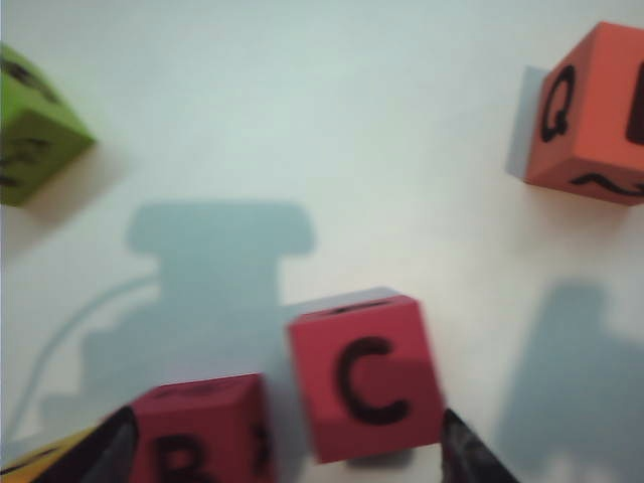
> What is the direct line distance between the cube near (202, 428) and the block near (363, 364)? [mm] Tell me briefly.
roughly 64 millimeters
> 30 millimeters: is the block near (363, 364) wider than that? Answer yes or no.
yes
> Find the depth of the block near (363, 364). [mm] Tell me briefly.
The depth is 166 millimeters.
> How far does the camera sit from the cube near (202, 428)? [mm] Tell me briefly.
170 millimeters from the camera.
